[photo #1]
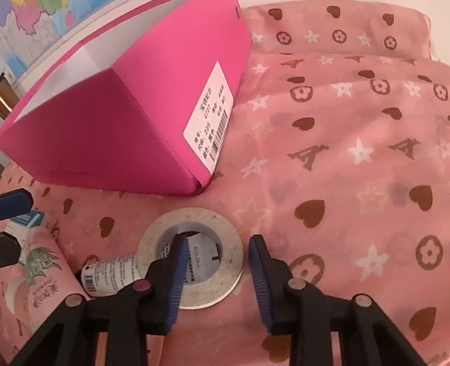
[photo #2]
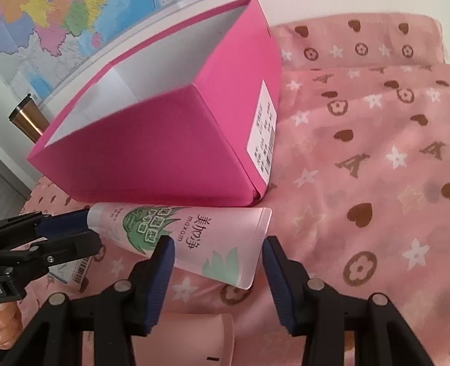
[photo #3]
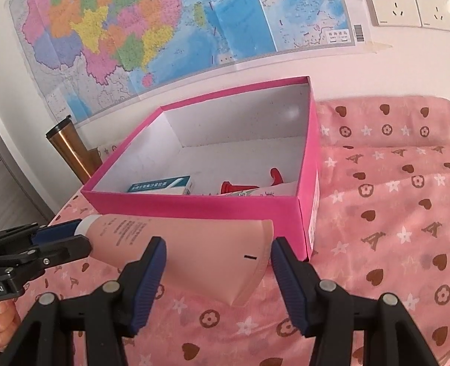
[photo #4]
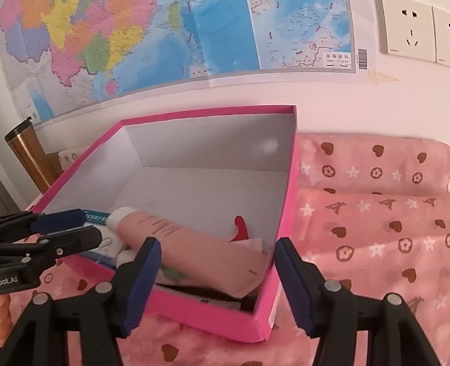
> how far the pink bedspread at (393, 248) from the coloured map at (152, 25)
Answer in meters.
0.434 m
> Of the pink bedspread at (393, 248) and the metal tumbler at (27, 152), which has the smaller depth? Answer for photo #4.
the pink bedspread
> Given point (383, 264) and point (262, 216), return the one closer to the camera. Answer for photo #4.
point (383, 264)
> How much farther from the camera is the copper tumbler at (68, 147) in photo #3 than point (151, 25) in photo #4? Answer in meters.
0.207 m
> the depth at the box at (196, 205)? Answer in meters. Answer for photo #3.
0.188 m
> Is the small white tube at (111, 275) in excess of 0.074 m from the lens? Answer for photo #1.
yep
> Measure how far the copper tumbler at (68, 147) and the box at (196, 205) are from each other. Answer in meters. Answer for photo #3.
0.486 m
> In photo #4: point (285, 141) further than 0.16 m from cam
yep
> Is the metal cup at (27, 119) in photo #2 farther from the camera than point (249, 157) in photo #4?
yep
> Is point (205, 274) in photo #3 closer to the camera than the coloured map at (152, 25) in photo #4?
yep
